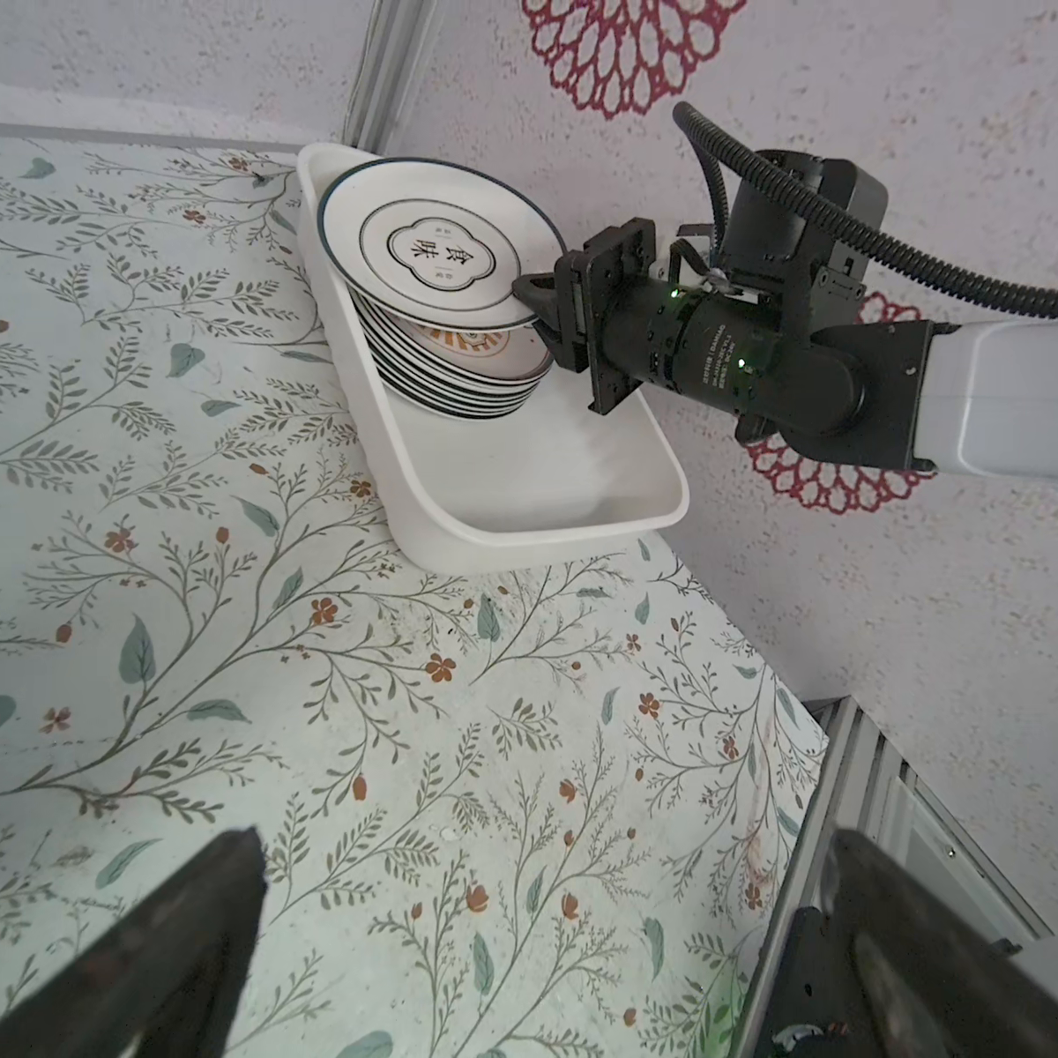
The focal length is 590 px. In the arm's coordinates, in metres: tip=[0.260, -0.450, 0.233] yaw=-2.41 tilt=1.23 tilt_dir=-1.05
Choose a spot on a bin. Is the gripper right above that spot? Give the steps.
Bin: pixel (540, 512)
Spot straight below the gripper: (273, 980)
Offset right in the image ≈ 0.116 m
Offset up in the image ≈ 0.282 m
Image right, in the arm's axes = (cos(yaw), sin(yaw)) = (cos(-2.41), sin(-2.41)) = (-0.744, -0.668)
Image up, in the arm's axes = (-sin(yaw), cos(yaw)) = (0.668, -0.744)
Move = offset right · image right + offset up · image up = 0.116 · (-0.744, -0.668) + 0.282 · (0.668, -0.744) = (0.102, -0.287) m
New position = tip + move = (0.260, -0.450) + (0.102, -0.287) = (0.362, -0.737) m
Distance to move = √(0.102² + (-0.287)²) = 0.305 m
Lined up (within 0.02 m)? 0.305 ≥ 0.02, so no
